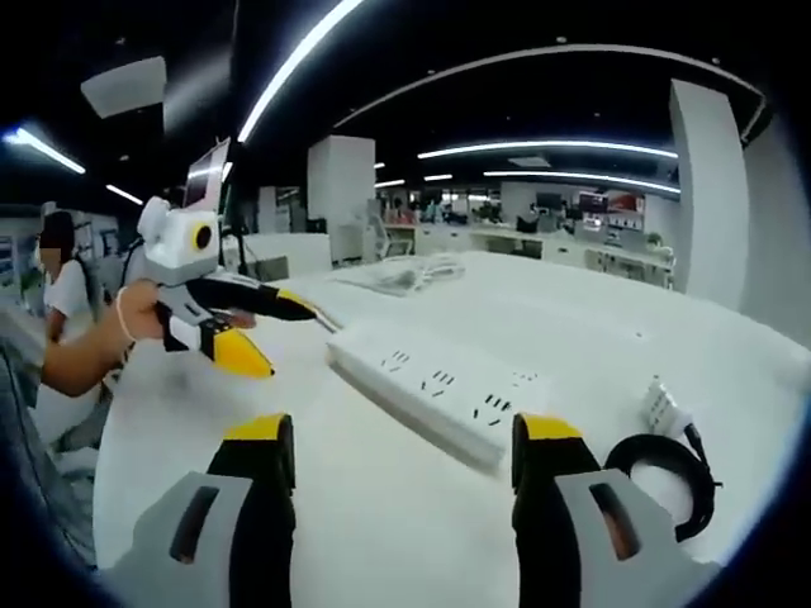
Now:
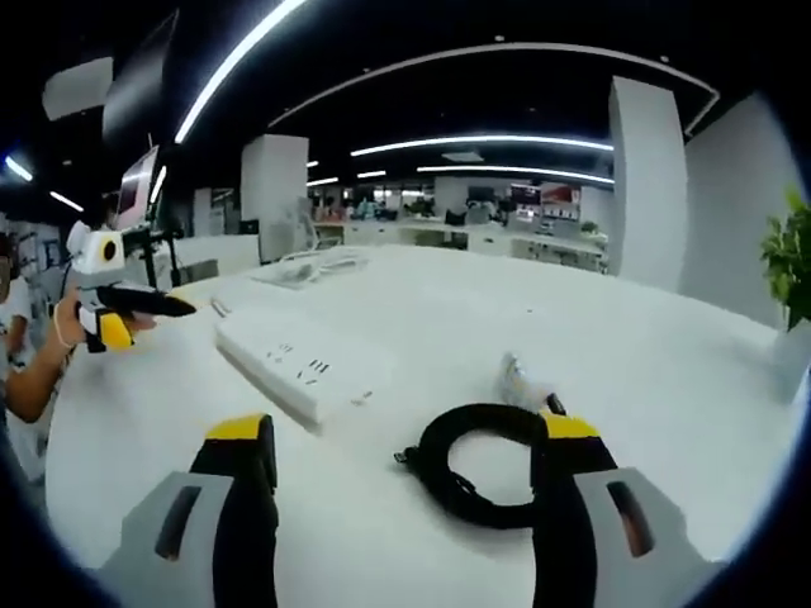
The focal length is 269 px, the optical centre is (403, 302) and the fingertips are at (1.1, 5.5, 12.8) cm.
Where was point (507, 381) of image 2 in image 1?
[656, 412]
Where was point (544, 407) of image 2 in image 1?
[682, 435]
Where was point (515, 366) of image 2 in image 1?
[666, 399]
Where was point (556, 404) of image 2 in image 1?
[694, 433]
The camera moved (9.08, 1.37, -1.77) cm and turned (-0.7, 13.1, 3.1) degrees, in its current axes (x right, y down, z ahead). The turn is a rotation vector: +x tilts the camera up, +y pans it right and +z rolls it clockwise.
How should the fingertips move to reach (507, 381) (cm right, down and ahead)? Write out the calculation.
In image 1: (656, 412)
Lens distortion: too large to triangulate
Depth ≈ 18.7 cm
Right of the camera ≈ 7.9 cm
Down from the camera ≈ 6.0 cm
Offset = (right, down, depth) - fingertips = (7.9, 6.0, 18.7) - (1.1, 5.5, 12.8) = (6.8, 0.5, 5.9) cm
Between the fingers? no
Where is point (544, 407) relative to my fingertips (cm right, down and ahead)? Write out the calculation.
In image 1: (682, 435)
Lens distortion: too large to triangulate
Depth ≈ 16.3 cm
Right of the camera ≈ 10.1 cm
Down from the camera ≈ 7.5 cm
Offset = (right, down, depth) - fingertips = (10.1, 7.5, 16.3) - (1.1, 5.5, 12.8) = (9.0, 2.0, 3.5) cm
Between the fingers? no
